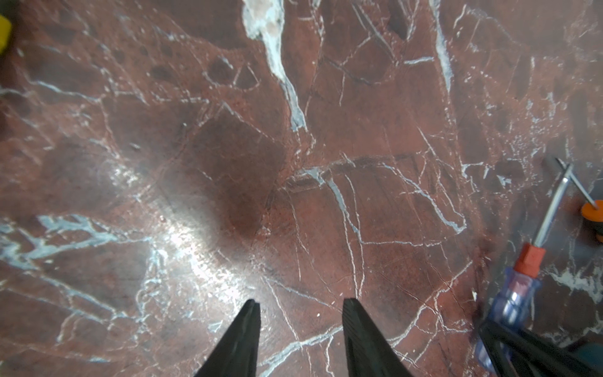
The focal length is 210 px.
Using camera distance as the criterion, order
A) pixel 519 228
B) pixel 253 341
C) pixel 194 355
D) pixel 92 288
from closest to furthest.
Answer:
1. pixel 253 341
2. pixel 92 288
3. pixel 194 355
4. pixel 519 228

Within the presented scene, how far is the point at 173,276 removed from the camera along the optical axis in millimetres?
115

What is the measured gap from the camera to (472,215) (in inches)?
6.48

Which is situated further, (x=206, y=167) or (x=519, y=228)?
(x=519, y=228)

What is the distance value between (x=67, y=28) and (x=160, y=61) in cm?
3.4

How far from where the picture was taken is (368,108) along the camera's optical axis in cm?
12.7

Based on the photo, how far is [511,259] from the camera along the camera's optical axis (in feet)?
0.611

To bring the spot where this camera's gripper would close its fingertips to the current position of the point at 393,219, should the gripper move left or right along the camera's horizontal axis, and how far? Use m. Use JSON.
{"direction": "right", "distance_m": 0.064}

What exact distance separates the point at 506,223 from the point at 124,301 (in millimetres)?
275

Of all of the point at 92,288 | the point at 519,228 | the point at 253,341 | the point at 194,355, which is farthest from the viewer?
the point at 519,228

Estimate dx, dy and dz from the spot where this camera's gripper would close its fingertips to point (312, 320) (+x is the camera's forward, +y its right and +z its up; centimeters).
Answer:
(4.8, 0.8, -3.4)

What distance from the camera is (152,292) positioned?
11.4cm

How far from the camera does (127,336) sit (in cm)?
11.5

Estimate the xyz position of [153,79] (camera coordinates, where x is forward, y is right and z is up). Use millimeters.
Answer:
(98, -68, 47)

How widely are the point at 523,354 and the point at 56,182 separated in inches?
11.91

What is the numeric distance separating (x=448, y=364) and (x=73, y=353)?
0.273 meters

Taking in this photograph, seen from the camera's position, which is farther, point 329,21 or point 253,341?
point 329,21

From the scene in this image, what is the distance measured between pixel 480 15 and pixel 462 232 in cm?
14.1

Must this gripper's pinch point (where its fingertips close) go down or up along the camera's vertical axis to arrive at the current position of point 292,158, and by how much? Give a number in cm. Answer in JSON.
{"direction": "up", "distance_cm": 6.6}

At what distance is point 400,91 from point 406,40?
0.027 meters

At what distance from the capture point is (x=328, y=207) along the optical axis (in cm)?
13.2

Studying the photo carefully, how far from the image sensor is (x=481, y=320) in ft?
0.627

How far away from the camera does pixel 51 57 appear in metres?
0.088

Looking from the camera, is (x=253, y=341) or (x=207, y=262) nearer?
(x=253, y=341)

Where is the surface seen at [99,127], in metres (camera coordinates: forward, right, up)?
(0.096, -0.092, 0.026)

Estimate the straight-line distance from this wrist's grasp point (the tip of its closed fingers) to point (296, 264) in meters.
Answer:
0.038

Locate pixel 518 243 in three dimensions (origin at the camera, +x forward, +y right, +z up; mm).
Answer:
(185, 191, -46)
